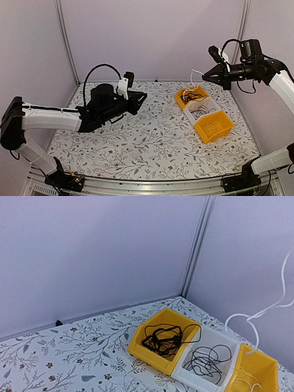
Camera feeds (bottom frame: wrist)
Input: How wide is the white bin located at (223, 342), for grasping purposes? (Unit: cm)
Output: 11.7 cm
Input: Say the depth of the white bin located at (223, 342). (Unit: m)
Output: 0.502 m
